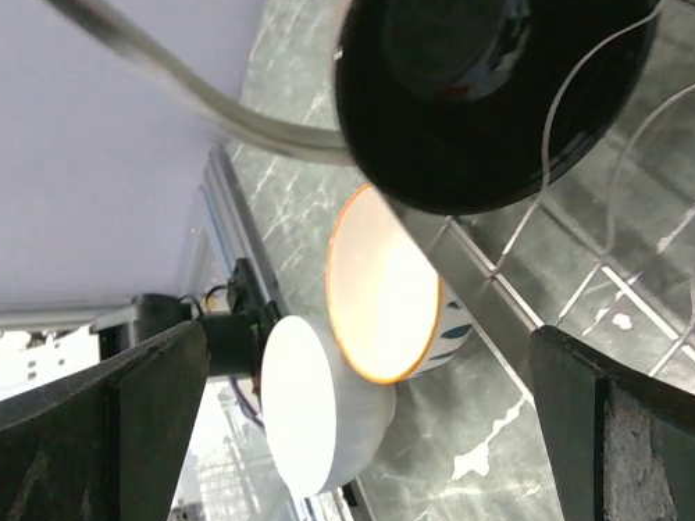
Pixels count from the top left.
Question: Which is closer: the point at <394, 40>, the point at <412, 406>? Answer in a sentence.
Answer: Comparing how far the point at <394, 40> and the point at <412, 406> are from the camera, the nearer is the point at <394, 40>.

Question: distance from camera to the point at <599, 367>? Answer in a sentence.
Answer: From the viewpoint of this photo, the point at <599, 367> is 10.3 cm away.

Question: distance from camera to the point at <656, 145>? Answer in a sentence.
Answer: The point at <656, 145> appears at a camera distance of 21.6 cm.

